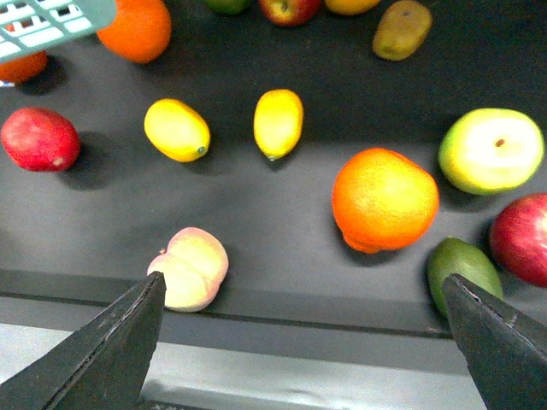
is the lemon thinner than 200mm across
True or false?
Answer:
true
Can you measure the shelf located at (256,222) to the lemon located at (177,131) (mm)?
Answer:
132mm
Where along the depth axis is the shelf, counting from the camera (mm)?
Answer:
382mm
